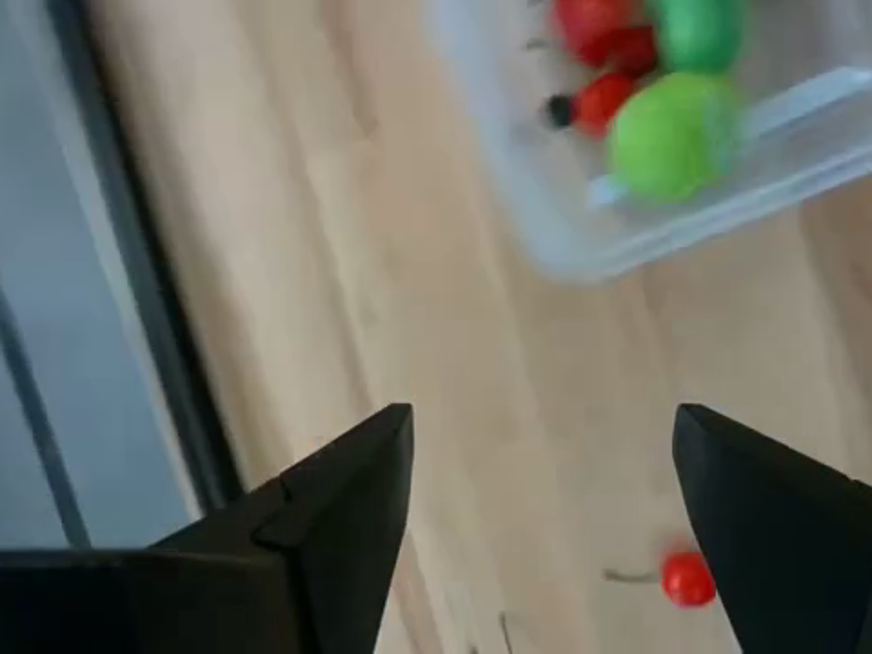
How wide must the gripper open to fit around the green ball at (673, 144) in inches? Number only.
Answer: 1.9
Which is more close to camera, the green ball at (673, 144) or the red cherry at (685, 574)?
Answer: green ball
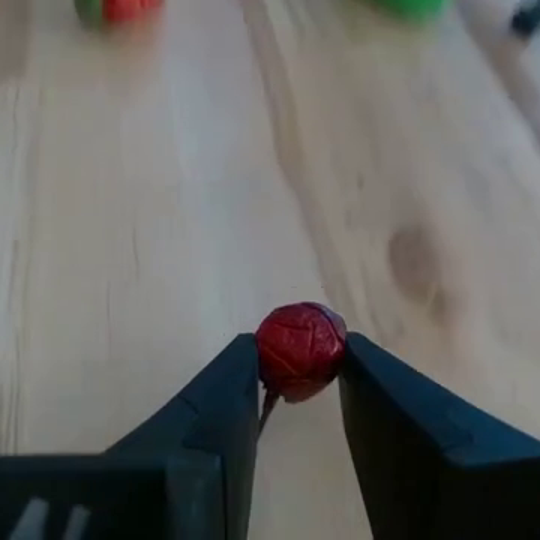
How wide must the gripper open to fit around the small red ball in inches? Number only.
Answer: 0.7
